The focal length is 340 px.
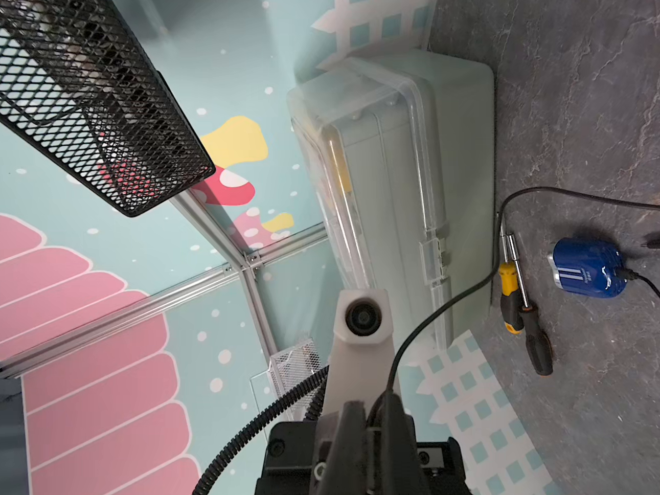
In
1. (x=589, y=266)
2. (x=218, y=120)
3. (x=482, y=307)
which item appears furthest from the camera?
(x=482, y=307)

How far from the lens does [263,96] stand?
51.2cm

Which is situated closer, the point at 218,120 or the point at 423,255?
the point at 423,255

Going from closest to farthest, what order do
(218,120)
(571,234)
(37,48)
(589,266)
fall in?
1. (37,48)
2. (589,266)
3. (571,234)
4. (218,120)

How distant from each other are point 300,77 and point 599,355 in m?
0.52

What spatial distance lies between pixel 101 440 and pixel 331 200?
2.439 ft

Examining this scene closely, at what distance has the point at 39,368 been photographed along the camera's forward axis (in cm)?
86.6

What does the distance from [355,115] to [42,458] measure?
0.93 metres

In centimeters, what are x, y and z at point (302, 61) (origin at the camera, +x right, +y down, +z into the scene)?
(-3.5, -24.6, 48.5)

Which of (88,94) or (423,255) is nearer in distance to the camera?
(88,94)

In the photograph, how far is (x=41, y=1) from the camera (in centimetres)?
19.2

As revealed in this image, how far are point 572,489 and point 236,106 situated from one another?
807 mm

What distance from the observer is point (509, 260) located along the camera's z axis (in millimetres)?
465

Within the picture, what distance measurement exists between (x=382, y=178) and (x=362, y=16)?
230 mm

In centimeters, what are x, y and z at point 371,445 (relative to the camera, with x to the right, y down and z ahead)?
(1.1, 4.6, 8.7)

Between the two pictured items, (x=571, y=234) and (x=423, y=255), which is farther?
(x=423, y=255)

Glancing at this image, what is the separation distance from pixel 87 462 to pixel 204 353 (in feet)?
0.94

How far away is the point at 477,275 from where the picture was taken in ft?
1.69

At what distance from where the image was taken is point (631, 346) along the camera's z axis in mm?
326

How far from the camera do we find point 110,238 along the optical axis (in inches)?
25.78

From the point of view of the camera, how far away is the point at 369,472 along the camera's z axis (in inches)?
3.31

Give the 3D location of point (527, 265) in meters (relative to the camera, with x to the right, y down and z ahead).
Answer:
(0.273, 0.022, 0.444)

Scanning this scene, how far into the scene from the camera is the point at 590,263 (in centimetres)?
30.5
